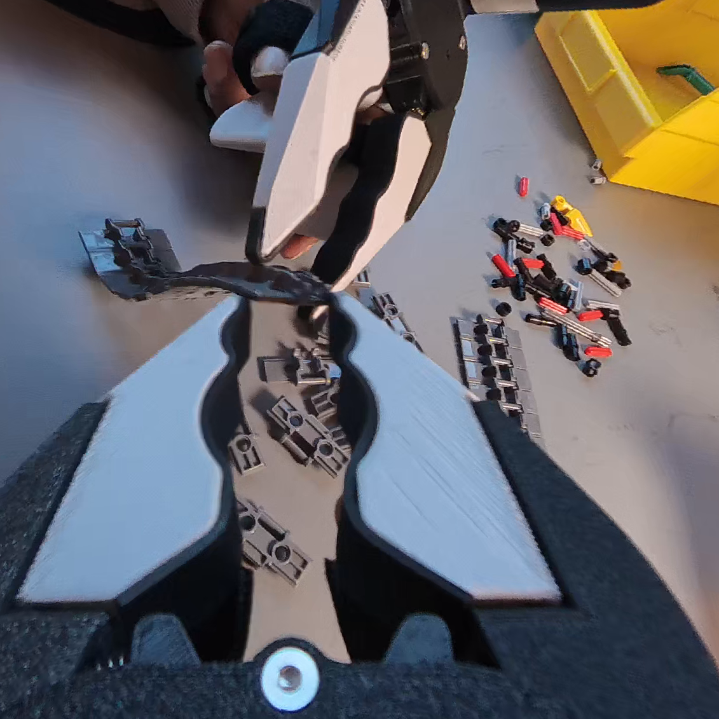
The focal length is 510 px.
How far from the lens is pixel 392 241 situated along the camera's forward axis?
11.10 inches

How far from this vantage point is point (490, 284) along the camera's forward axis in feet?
0.983

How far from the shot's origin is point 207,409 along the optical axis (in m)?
0.091

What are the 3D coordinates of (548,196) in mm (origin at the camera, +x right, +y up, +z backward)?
(125, 111, -365)

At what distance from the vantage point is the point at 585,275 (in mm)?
338

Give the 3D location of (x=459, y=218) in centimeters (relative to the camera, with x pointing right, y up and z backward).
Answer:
(5.7, 8.5, -31.5)

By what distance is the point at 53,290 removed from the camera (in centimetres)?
18.9

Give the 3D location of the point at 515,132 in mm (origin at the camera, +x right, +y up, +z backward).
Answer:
(110, 166, -387)

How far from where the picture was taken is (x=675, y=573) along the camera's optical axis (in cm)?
25.9

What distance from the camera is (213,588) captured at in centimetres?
7.1

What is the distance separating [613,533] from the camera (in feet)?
0.251

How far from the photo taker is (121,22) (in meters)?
0.264

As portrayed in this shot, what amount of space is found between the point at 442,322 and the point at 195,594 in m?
0.218

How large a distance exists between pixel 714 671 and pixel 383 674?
0.038 meters
